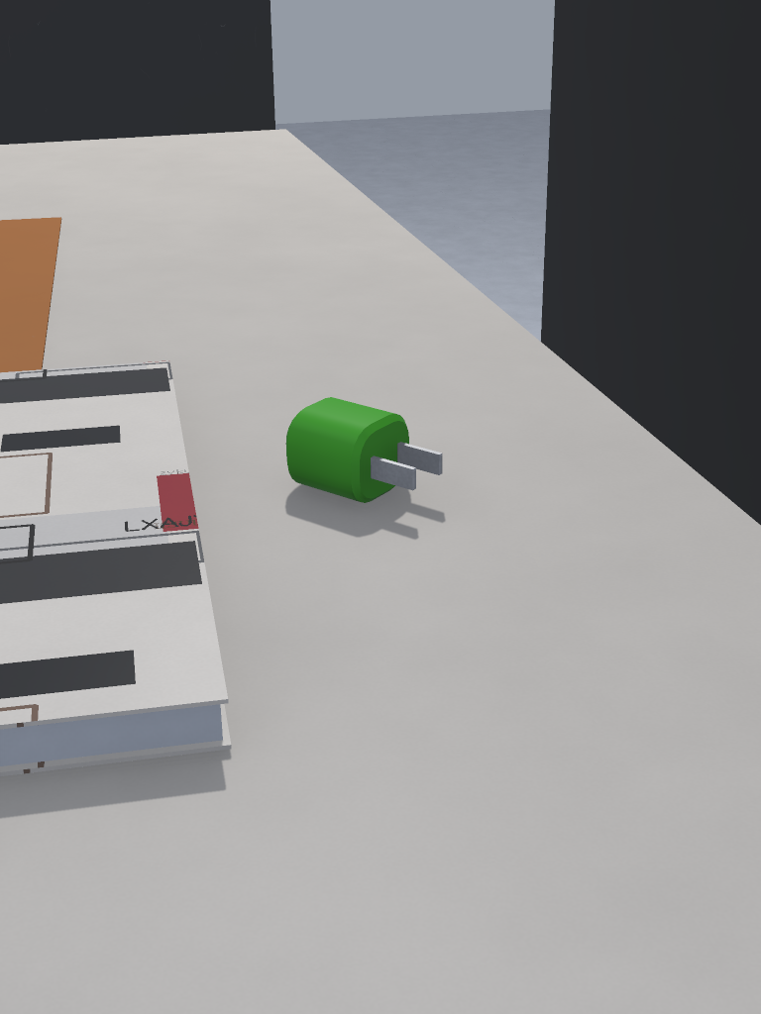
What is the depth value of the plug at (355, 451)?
Depth: 37.6cm.
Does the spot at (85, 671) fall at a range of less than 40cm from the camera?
yes
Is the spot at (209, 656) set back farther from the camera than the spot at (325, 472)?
no
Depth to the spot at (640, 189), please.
Roughly 87.7cm.
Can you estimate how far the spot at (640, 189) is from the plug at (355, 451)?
I get 56.2cm.
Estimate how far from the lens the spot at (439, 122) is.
500.2cm from the camera.
